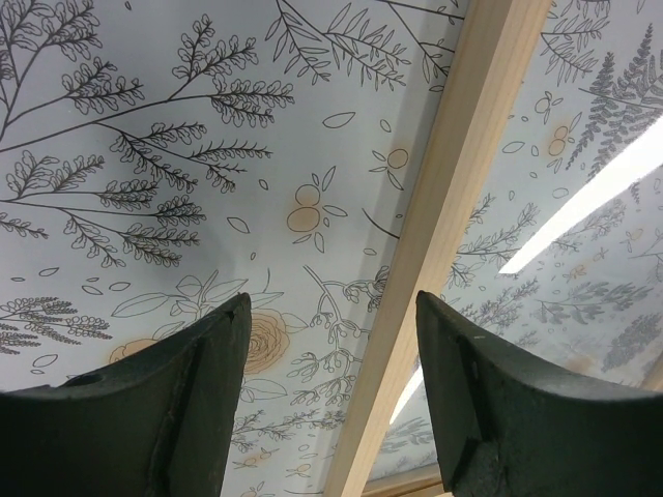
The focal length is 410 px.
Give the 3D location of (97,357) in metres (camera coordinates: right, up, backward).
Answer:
(-0.093, -0.042, -0.156)

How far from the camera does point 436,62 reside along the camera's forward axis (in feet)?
0.453

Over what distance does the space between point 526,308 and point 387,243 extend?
117 mm

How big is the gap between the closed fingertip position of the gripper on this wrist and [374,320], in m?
0.055

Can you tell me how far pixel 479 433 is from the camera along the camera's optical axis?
84mm

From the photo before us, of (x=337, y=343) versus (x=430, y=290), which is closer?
(x=430, y=290)

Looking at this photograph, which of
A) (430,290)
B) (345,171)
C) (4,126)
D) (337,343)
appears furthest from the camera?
(337,343)

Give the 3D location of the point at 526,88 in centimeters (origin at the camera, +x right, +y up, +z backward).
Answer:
(7.3, 6.3, -15.6)

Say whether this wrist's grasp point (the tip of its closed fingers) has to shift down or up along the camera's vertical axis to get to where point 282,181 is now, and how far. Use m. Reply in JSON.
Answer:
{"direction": "up", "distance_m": 0.044}

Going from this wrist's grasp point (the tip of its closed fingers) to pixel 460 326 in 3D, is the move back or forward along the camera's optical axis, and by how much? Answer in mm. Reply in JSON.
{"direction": "back", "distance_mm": 42}

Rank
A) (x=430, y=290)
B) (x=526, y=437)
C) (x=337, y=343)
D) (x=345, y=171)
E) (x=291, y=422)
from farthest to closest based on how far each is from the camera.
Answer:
1. (x=291, y=422)
2. (x=337, y=343)
3. (x=430, y=290)
4. (x=345, y=171)
5. (x=526, y=437)

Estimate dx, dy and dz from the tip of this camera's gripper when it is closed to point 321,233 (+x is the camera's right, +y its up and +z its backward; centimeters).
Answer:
(-0.4, 2.6, -1.1)

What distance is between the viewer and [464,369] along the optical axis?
93mm

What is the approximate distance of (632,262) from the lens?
0.253 m

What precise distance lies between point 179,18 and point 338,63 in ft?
0.154

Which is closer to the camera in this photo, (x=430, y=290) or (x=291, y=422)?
(x=430, y=290)

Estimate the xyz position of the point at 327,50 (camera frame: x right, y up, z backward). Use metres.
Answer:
(-0.003, 0.061, -0.124)

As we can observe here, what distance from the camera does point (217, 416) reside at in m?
0.106

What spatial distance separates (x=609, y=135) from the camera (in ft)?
0.607

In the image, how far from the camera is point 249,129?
0.424ft

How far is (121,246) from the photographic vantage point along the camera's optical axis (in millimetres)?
136

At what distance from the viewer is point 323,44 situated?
12.3 cm

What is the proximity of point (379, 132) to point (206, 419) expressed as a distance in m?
0.107

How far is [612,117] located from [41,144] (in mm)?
219

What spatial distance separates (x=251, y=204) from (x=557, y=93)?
130 millimetres

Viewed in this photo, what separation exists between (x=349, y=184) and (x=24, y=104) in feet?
0.328

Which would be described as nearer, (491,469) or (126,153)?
(491,469)
